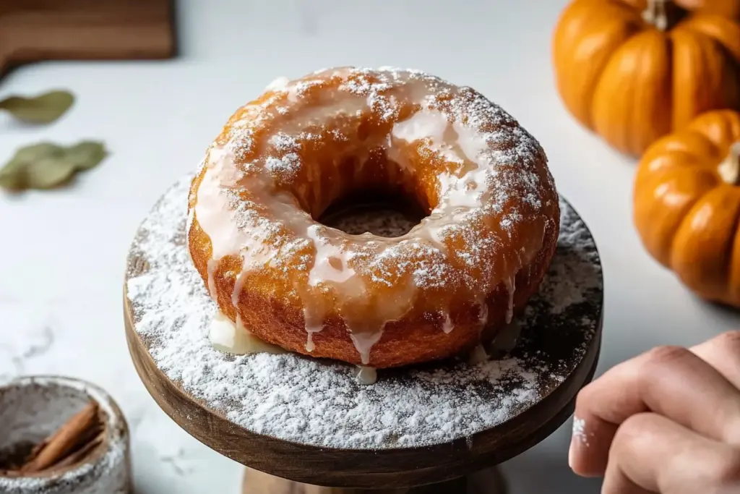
The cinnamon stick seen at (65, 440) is how far from the camera (cm)? Tell me briefly.
It's about 41.8 cm away.
Can you tell me which is farther away, the spot at (723, 74) or the spot at (206, 329)? Tell me briefly.
The spot at (723, 74) is further.
i need the depth for the glazed pumpkin donut
Report lengths in cm. Tell me briefly.
Approximately 36.6 cm.
How far is the spot at (139, 300) from me, looking through this camera (cm)? Tell me briefly.
Depth: 39.2 cm.
depth from camera for the spot at (712, 395)
Report lengths in cm. Tell me briefly.
About 29.1 cm.
how far apart the glazed pumpkin donut seen at (371, 269) and the cinnamon stick seen at (65, 440)
Report lengths in cm. Tell me briefly.
It's about 12.1 cm.
